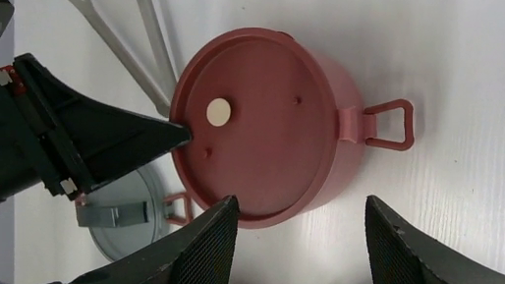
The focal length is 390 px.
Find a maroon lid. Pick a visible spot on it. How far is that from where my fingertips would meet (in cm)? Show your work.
Where the fingertips would meet: at (298, 201), depth: about 14.9 cm
Maroon lid: at (267, 157), depth: about 27.6 cm
Forward = object depth - fingertip depth = 27.6 - 14.9 = 12.7 cm
Right of the fingertips: about -2.5 cm
Down from the fingertips: about -1.4 cm
Distance = sqrt(forward^2 + right^2 + down^2) = sqrt(12.7^2 + (-2.5)^2 + (-1.4)^2) = 13.0 cm
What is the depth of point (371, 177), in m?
0.33
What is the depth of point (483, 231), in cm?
28.7
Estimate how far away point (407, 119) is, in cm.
30.0
